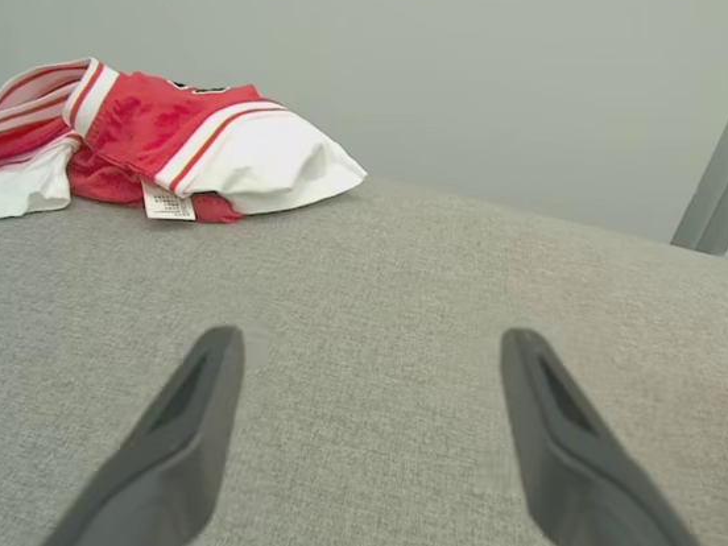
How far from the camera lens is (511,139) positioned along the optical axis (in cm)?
68.6

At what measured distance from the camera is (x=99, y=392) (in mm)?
240

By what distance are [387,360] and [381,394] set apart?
0.023m

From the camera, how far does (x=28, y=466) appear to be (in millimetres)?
210

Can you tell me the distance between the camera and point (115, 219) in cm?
34.3

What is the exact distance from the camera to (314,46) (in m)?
0.670

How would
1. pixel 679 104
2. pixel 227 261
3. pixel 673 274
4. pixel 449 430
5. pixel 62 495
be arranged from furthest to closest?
pixel 679 104
pixel 673 274
pixel 227 261
pixel 449 430
pixel 62 495

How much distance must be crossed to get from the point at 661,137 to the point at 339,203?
0.422 meters

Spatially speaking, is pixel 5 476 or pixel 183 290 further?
pixel 183 290

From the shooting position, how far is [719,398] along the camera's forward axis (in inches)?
11.74

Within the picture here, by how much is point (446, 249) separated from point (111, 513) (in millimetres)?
317

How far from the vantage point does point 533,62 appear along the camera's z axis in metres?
0.651

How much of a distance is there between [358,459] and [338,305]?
0.311 ft

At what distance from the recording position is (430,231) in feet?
1.297

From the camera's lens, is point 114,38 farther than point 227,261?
Yes

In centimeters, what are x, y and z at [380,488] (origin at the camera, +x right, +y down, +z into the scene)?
(0.6, 7.6, 22.3)

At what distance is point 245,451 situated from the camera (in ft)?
0.750

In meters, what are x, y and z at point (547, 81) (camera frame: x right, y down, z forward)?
(0.184, -0.192, 0.656)

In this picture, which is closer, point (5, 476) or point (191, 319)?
point (5, 476)

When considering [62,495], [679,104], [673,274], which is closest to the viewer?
[62,495]

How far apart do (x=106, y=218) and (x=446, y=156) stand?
0.437 metres

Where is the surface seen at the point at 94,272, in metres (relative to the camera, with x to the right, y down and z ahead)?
(-0.127, 0.000, 0.300)

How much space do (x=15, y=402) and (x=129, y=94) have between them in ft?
0.625
